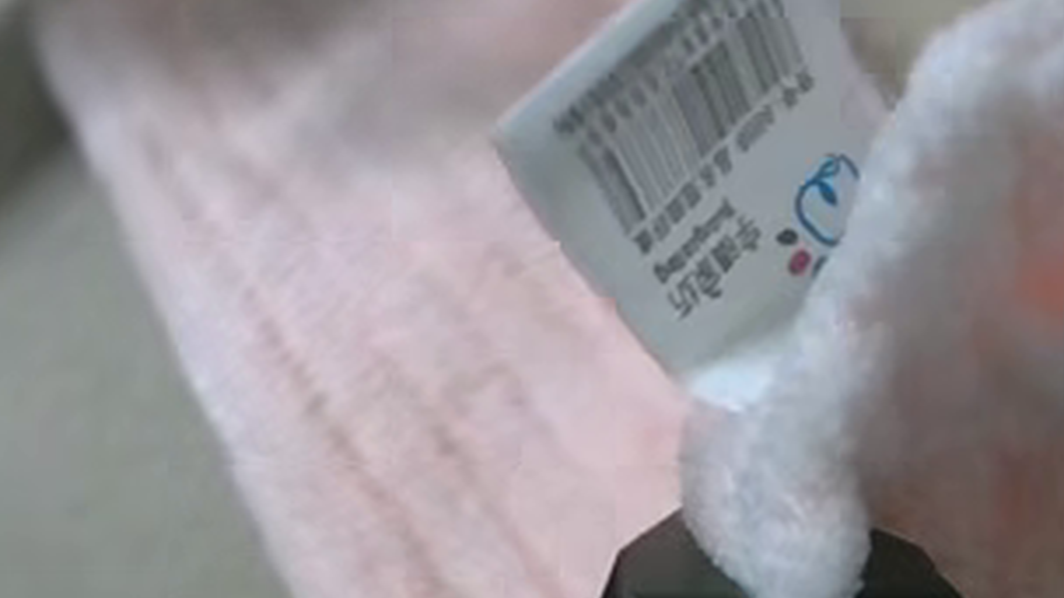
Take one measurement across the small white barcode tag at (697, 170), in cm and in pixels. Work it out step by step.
Physical size ≈ 2.9 cm
Edge pixels: (586, 274), (845, 34)
Apparent size = sqrt((845 - 586)^2 + (274 - 34)^2) = 353 px
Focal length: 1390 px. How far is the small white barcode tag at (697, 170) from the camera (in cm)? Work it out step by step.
Depth = focal length * physical size / apparent size = 1390 * 2.9 / 353 = 11.4 cm
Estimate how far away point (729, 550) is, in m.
0.078
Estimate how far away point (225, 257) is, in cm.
23.1
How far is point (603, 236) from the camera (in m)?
0.118
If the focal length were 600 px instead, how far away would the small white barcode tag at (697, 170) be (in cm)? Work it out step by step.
Depth = focal length * physical size / apparent size = 600 * 2.9 / 353 = 4.9 cm
